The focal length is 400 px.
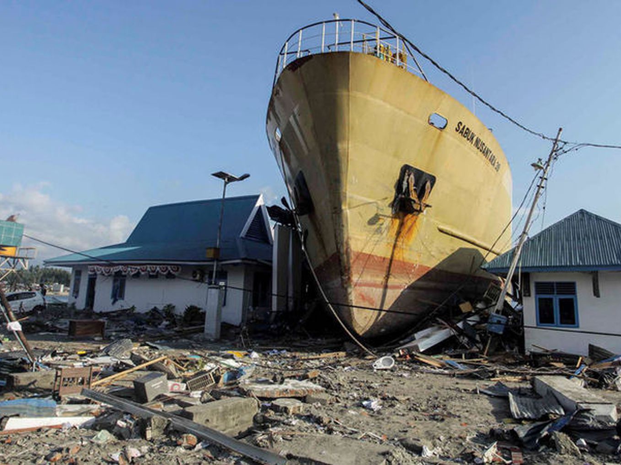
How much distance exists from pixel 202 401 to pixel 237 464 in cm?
210

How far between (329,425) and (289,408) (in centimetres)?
63

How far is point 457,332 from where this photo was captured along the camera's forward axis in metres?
10.1

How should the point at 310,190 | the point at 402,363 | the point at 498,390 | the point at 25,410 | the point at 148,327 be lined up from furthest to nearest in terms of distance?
the point at 148,327, the point at 310,190, the point at 402,363, the point at 498,390, the point at 25,410

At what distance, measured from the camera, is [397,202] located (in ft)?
31.5

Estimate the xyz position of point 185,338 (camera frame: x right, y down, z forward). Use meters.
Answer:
(-3.88, 3.33, 12.70)

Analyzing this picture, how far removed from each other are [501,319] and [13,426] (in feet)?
31.0

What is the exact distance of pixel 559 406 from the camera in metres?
4.89

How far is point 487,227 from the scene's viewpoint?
13340 millimetres

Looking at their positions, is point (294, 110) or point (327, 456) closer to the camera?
point (327, 456)

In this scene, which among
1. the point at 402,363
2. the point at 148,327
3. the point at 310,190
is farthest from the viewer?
the point at 148,327

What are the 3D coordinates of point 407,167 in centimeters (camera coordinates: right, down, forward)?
(241, -162, 970)

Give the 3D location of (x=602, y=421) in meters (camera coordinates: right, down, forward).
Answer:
(3.27, 2.12, 4.24)

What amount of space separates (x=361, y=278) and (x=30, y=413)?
645cm

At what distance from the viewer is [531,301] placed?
9878mm

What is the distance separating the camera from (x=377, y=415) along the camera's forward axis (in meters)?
5.15

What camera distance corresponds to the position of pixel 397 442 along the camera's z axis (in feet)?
13.6

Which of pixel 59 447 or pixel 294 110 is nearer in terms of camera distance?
pixel 59 447

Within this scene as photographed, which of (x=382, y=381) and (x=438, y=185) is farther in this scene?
(x=438, y=185)

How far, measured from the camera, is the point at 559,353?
352 inches

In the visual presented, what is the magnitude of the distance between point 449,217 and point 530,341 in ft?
12.4

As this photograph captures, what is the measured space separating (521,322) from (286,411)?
8.35m

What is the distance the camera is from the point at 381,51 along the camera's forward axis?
10.1 m
